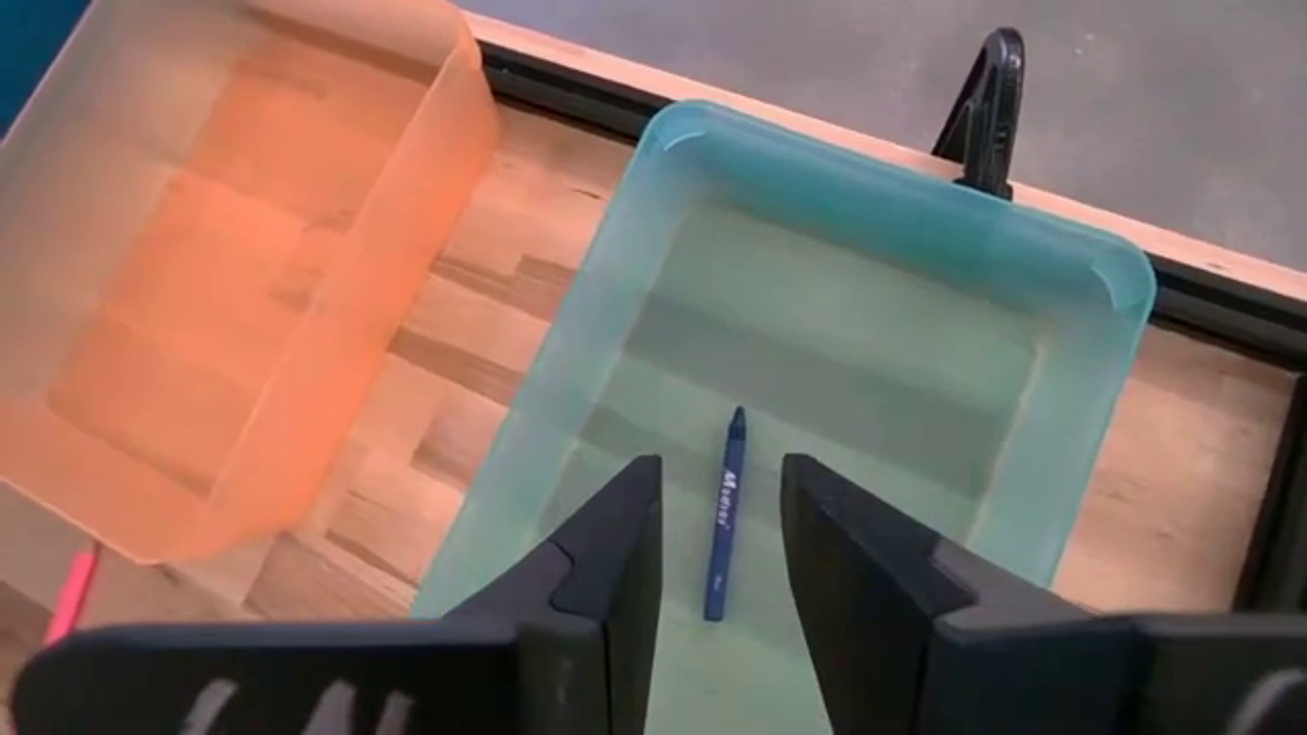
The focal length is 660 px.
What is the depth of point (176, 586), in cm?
31.0
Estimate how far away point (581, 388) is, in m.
0.301
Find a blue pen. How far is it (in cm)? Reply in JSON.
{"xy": [732, 462], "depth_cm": 28.3}
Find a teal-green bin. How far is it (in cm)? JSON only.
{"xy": [819, 288], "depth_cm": 29.9}
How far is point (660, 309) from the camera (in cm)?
30.7
